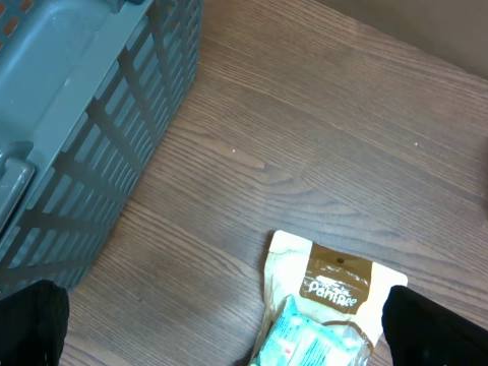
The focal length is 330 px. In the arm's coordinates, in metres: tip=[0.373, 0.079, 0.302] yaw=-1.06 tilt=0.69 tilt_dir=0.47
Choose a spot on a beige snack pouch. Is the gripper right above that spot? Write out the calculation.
Beige snack pouch: pixel (337, 284)
Where the gripper would land: (212, 270)
Error right in the picture ≈ 0.134 m
Error up in the picture ≈ -0.012 m
Picture right, in the arm's axes = (cos(yaw), sin(yaw)) = (cos(-1.06), sin(-1.06)) = (0.489, -0.872)
Picture up, in the arm's axes = (-sin(yaw), cos(yaw)) = (0.872, 0.489)
Move = error right × picture right + error up × picture up = 0.134 × (0.489, -0.872) + (-0.012) × (0.872, 0.489) = (0.055, -0.123) m
New position = tip + move = (0.373, 0.079) + (0.055, -0.123) = (0.428, -0.044) m
Distance to move = √(0.055² + (-0.123)²) = 0.135 m
Lined up (within 0.02 m)? 0.135 ≥ 0.02, so no
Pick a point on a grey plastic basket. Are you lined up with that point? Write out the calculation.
Grey plastic basket: pixel (45, 82)
Where the gripper would land: (212, 270)
Error right in the picture ≈ -0.221 m
Error up in the picture ≈ 0.235 m
Picture right, in the arm's axes = (cos(yaw), sin(yaw)) = (cos(-1.06), sin(-1.06)) = (0.489, -0.872)
Picture up, in the arm's axes = (-sin(yaw), cos(yaw)) = (0.872, 0.489)
Move = error right × picture right + error up × picture up = -0.221 × (0.489, -0.872) + 0.235 × (0.872, 0.489) = (0.097, 0.308) m
New position = tip + move = (0.373, 0.079) + (0.097, 0.308) = (0.470, 0.387) m
Distance to move = √(0.097² + 0.308²) = 0.323 m
Lined up (within 0.02 m)? 0.323 ≥ 0.02, so no
